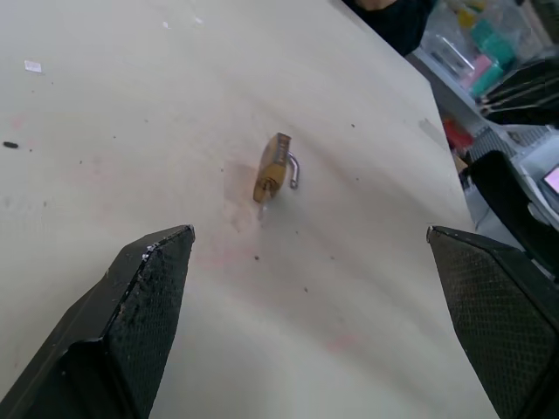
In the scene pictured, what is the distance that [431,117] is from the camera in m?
0.508

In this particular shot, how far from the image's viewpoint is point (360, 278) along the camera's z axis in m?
0.156

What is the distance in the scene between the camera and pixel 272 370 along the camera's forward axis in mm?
105

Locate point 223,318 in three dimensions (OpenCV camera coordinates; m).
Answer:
(-0.017, 0.033, 0.105)

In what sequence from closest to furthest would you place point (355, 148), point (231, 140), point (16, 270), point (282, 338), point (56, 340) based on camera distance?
point (56, 340)
point (16, 270)
point (282, 338)
point (231, 140)
point (355, 148)

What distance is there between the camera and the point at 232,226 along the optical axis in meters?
0.133

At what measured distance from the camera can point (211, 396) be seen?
0.086 m

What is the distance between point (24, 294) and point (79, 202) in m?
0.033

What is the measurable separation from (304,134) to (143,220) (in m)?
0.128

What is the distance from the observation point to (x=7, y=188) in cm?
9.2

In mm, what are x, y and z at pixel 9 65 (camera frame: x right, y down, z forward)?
(-91, -48, 115)

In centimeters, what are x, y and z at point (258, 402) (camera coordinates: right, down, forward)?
(-0.6, 5.4, 9.6)

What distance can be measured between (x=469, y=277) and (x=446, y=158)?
1.137ft

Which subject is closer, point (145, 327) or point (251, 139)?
point (145, 327)

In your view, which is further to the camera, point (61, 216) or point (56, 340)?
point (61, 216)

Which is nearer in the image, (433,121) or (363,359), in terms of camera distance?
(363,359)

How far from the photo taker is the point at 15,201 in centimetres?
9.1

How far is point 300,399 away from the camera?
105mm

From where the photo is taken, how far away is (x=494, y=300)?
0.233 ft

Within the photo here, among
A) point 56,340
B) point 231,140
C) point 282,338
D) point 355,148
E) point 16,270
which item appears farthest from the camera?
point 355,148

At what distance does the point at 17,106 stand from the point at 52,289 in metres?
0.066

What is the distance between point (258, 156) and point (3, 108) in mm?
100
